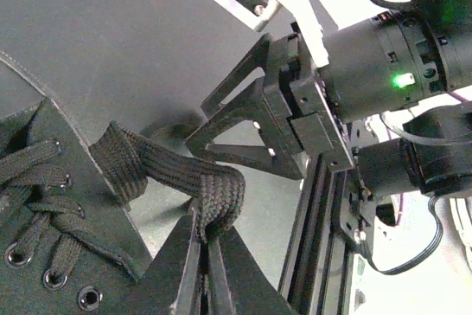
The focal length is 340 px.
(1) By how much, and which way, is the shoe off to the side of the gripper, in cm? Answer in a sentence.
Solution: Measured left/right from the fingertips, the shoe sits 6.7cm to the left.
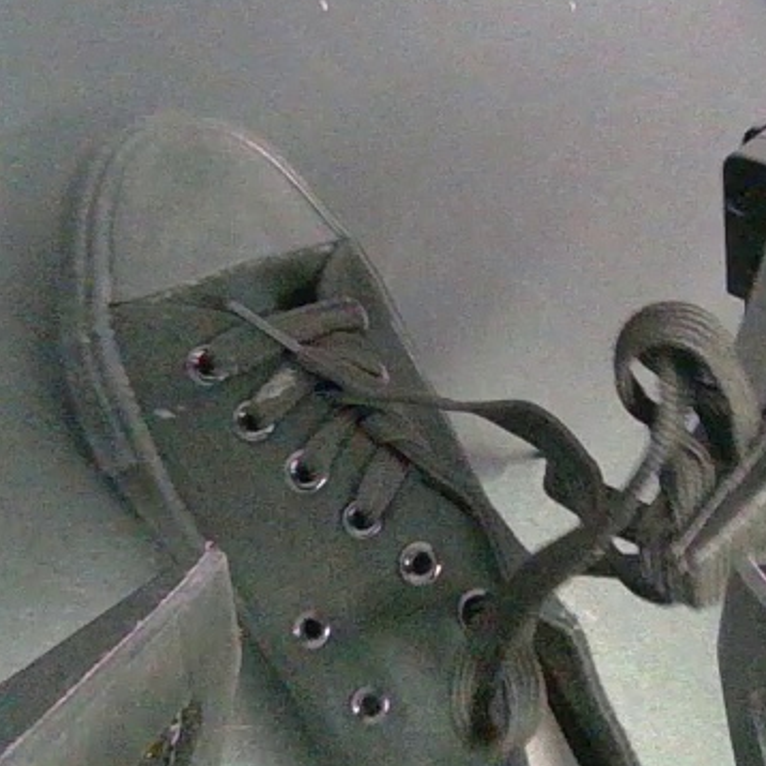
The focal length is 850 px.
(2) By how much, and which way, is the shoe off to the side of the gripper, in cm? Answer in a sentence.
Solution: Measured left/right from the fingertips, the shoe sits 5.5cm to the left.
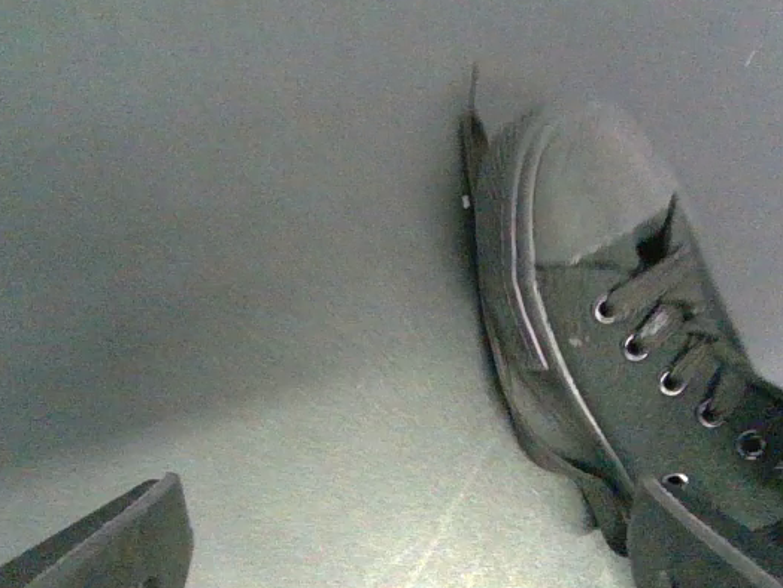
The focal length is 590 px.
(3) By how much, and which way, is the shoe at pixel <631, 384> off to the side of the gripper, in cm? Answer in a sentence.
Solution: Measured left/right from the fingertips, the shoe at pixel <631, 384> sits 7.2cm to the right.
